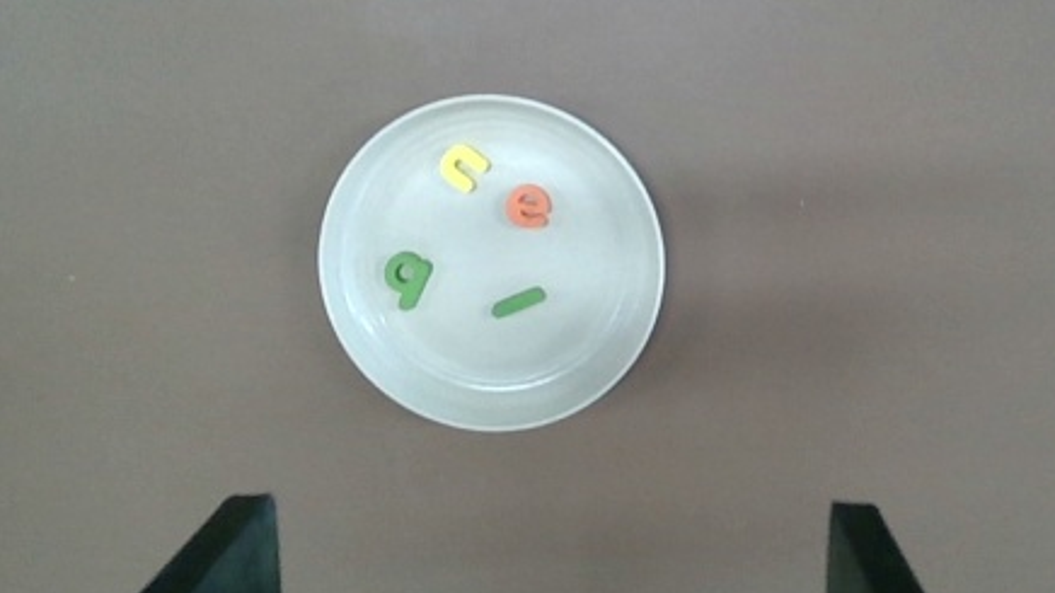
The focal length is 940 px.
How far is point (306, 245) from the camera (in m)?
0.560
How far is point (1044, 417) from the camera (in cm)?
56.9
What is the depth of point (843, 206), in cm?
55.3
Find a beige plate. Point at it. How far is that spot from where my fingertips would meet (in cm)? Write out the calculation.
Where the fingertips would meet: at (561, 521), depth ~ 16.4 cm
Beige plate: at (598, 262), depth ~ 55.5 cm
Forward = object depth - fingertip depth = 55.5 - 16.4 = 39.1 cm
Right of the fingertips ~ -0.4 cm
Down from the fingertips ~ -1.1 cm
Distance = sqrt(forward**2 + right**2 + down**2) = sqrt(39.1**2 + (-0.4)**2 + (-1.1)**2) = 39.1 cm
